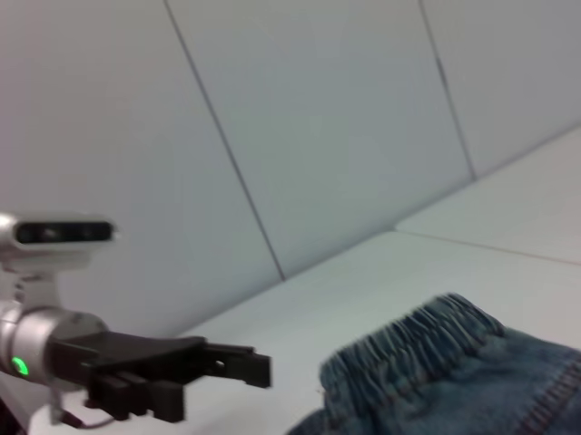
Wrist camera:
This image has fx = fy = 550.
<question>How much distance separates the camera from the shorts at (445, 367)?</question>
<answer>0.373 metres</answer>
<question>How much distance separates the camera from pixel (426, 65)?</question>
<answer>0.909 metres</answer>
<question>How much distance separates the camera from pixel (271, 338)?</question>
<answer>0.678 metres</answer>
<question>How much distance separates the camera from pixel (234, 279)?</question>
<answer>0.841 metres</answer>
